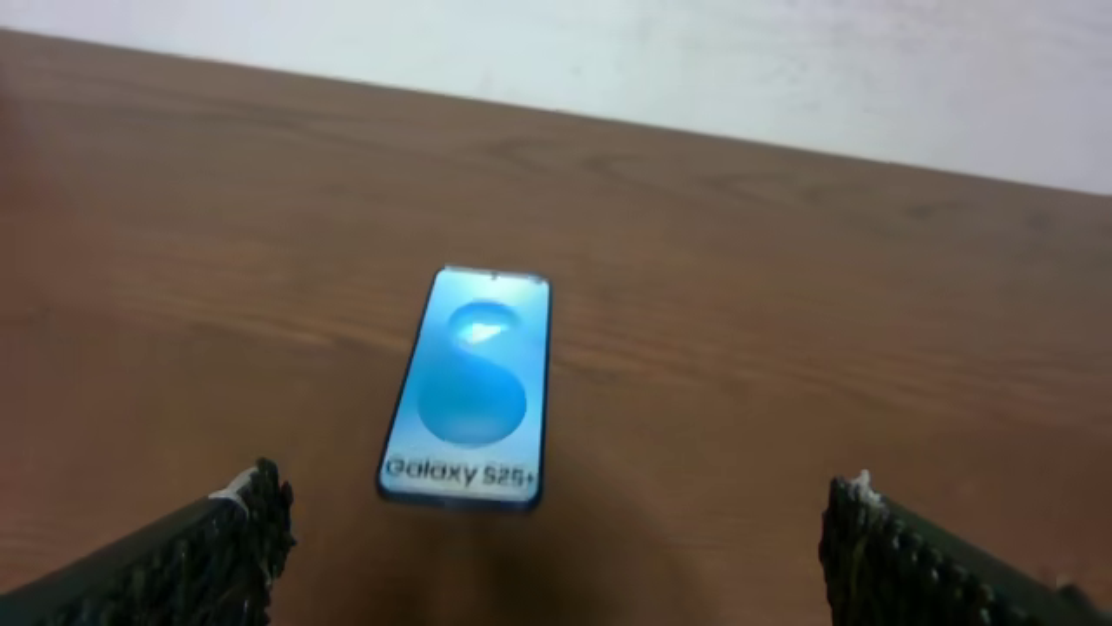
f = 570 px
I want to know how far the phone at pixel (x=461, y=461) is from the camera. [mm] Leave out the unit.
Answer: 263
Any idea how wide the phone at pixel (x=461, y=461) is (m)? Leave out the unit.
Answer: 0.074
